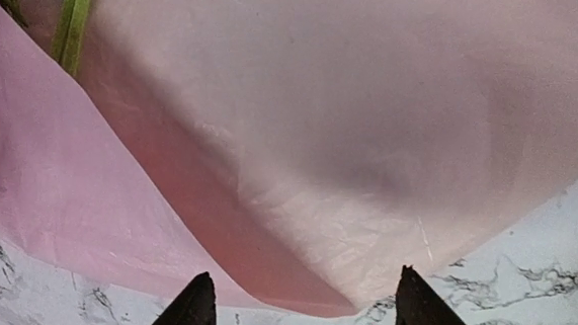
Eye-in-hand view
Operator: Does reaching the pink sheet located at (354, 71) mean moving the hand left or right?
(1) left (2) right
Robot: (2) right
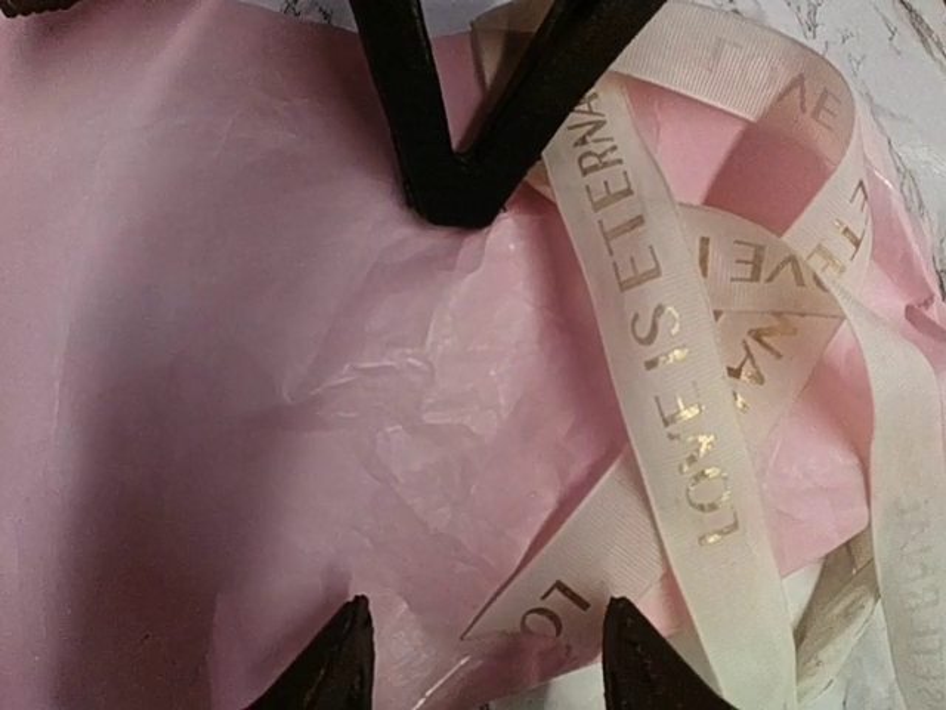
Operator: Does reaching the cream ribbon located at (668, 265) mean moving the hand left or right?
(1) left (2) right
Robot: (2) right
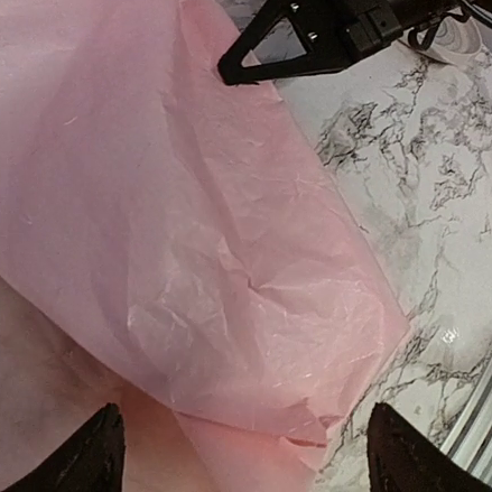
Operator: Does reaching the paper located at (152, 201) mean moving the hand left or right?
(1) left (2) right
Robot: (1) left
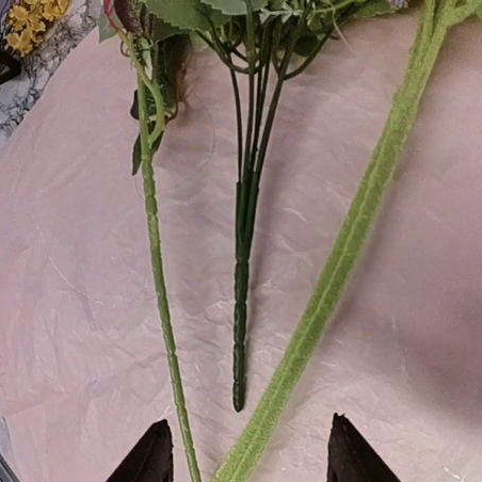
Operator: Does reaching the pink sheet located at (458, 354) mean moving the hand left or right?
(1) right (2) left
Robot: (1) right
